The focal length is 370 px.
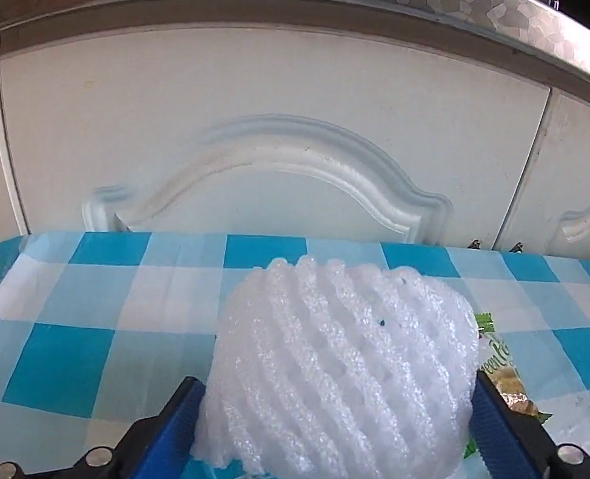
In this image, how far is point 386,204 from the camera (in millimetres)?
273

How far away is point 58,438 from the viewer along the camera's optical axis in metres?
0.123

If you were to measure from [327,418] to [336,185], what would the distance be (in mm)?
194

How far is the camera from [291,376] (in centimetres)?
9.3

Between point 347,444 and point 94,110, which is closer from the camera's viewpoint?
point 347,444

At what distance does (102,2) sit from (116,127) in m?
0.086

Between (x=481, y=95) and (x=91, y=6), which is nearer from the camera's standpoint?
(x=91, y=6)

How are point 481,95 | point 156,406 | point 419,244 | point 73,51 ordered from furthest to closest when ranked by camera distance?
point 419,244
point 481,95
point 73,51
point 156,406

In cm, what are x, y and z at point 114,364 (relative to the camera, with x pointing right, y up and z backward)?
(-9.2, -5.9, -16.3)

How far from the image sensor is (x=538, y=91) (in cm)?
22.5

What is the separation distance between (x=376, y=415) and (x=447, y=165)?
221 millimetres

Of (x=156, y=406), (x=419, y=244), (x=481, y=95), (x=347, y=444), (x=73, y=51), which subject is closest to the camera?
(x=347, y=444)

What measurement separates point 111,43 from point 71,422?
0.207 meters

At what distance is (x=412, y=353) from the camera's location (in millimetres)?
95

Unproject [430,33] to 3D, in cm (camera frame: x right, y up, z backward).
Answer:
(8.0, 13.2, -19.7)

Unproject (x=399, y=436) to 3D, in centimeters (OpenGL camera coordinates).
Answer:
(2.7, -5.2, -8.5)

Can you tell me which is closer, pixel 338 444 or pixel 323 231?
pixel 338 444

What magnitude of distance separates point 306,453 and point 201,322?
12.2 cm

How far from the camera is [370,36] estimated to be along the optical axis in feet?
0.667

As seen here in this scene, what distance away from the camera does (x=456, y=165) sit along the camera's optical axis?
25.8cm

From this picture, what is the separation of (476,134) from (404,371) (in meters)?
0.218

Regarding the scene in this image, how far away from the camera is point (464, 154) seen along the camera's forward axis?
0.254 meters

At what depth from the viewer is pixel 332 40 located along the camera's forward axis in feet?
0.666
